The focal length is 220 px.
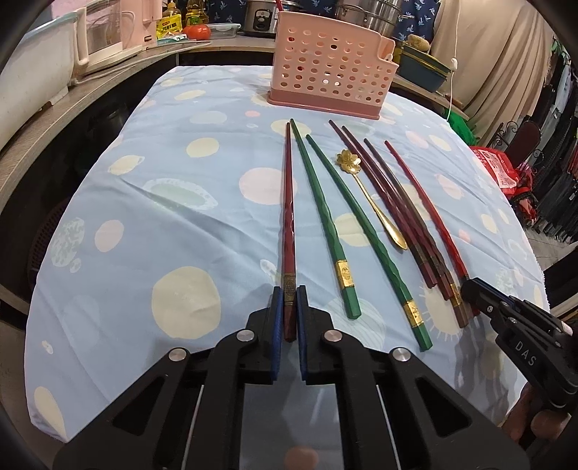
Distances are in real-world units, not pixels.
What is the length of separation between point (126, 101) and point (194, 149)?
0.476 meters

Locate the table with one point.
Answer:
(152,224)

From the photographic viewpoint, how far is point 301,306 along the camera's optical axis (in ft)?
0.324

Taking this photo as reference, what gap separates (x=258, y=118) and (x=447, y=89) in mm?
1302

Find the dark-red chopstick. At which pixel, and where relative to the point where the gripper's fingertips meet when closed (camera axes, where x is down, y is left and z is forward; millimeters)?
[289, 203], offset (-59, 0, 40)

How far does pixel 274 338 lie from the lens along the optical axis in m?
0.076

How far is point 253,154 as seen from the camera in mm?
204

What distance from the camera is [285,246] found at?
149 millimetres

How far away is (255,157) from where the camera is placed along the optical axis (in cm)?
20.2

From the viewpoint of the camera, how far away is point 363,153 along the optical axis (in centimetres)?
23.5

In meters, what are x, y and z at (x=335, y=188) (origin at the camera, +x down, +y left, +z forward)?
(-0.041, -0.041, 0.193)

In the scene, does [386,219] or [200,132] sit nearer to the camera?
[386,219]

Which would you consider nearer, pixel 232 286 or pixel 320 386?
pixel 320 386

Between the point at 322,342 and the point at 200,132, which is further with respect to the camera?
the point at 200,132

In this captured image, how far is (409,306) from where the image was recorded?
0.133 metres

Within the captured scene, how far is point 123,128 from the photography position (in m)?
0.226

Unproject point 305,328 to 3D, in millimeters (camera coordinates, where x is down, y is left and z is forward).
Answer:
(36, -6, 81)

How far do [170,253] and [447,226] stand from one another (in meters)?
0.255

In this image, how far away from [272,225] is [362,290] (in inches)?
3.05

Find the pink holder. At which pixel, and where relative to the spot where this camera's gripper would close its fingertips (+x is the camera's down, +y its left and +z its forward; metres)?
(327,65), offset (-0.267, -0.053, 0.108)
